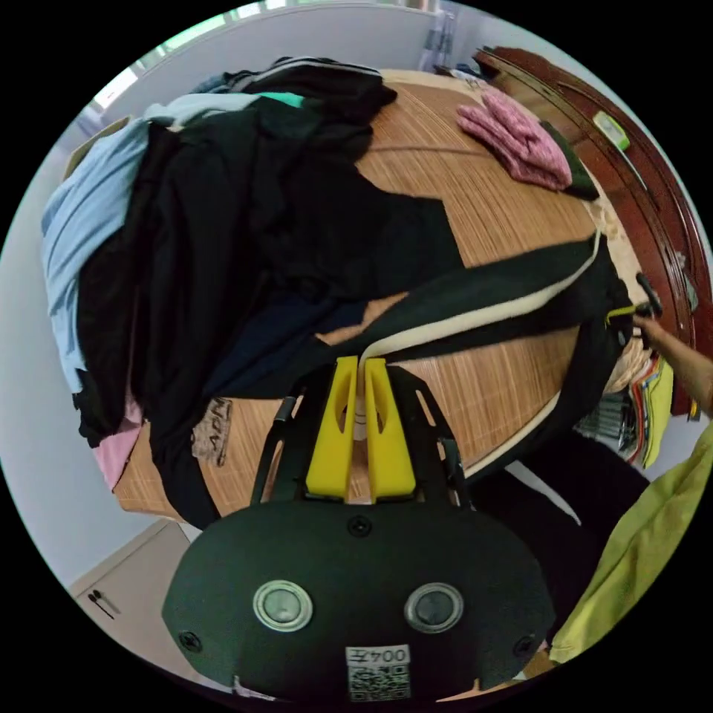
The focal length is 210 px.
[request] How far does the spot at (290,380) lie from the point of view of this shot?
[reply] Around 13.2 inches.
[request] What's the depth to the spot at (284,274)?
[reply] Roughly 10.7 inches from the viewpoint.
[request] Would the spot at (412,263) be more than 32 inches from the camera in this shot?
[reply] No.
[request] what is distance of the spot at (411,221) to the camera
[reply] The camera is 13.7 inches from the spot at (411,221).
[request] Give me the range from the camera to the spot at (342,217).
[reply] 11.0 inches or so.
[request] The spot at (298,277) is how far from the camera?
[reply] Depth: 10.7 inches.
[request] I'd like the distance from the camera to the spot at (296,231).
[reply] Looks like 9.5 inches.
